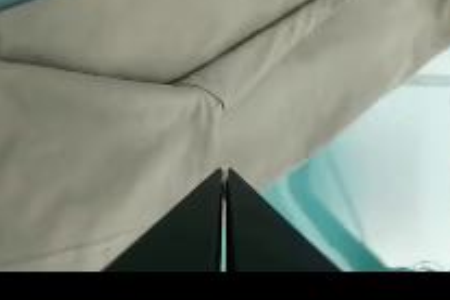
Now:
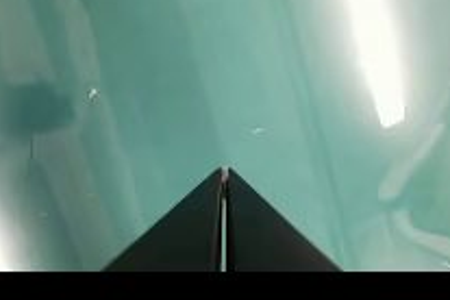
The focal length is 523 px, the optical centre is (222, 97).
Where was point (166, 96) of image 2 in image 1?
out of view
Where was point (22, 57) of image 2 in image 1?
out of view
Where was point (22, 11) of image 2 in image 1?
out of view
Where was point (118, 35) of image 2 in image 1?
out of view
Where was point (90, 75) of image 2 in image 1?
out of view
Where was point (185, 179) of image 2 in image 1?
out of view
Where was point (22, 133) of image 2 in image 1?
out of view
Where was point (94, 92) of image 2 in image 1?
out of view
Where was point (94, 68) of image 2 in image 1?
out of view
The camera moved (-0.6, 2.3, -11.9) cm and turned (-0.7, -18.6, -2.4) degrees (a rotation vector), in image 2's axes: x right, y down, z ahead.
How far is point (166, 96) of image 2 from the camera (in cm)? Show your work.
Match in image 1: out of view, so can't triangulate
Estimated depth ≈ 38.7 cm
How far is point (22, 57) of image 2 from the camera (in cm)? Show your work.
Match in image 1: out of view, so can't triangulate
Estimated depth ≈ 34.8 cm
